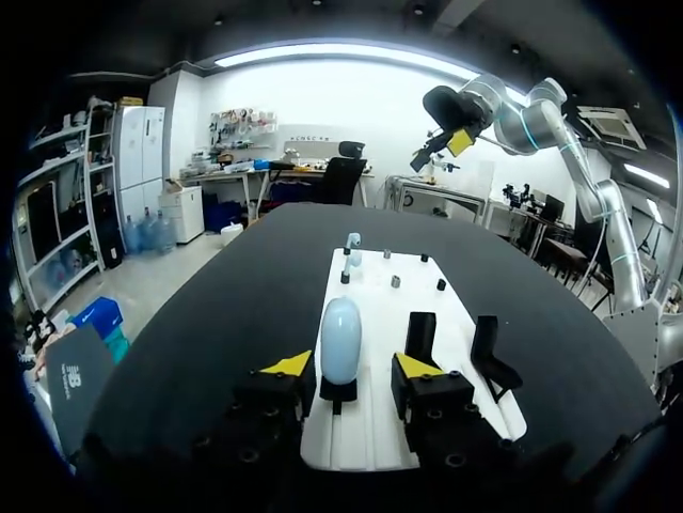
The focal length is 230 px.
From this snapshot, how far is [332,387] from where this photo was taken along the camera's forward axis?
0.114 meters

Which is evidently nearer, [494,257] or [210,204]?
[494,257]

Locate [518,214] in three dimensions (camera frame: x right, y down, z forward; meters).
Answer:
(2.594, -0.883, 2.881)

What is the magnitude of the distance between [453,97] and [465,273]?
0.296 meters

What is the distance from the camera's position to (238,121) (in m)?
2.389

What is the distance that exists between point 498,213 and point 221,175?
12.923 feet

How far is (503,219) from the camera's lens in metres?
2.974

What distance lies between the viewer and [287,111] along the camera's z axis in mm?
2401

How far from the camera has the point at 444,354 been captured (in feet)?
0.572

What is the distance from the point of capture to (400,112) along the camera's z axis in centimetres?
243.7

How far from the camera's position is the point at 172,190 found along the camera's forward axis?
1.758m

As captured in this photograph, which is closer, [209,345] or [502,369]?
[502,369]

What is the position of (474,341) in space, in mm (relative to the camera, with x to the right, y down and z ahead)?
(98, 61, 164)

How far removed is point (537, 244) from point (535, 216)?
2.971 ft

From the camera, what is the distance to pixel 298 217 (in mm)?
527

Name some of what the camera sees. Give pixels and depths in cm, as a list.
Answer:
- case (339, 338): 11.4 cm
- board (374, 290): 25.5 cm

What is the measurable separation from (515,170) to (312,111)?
3.149 metres

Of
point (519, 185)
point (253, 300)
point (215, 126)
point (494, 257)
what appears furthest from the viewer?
point (519, 185)
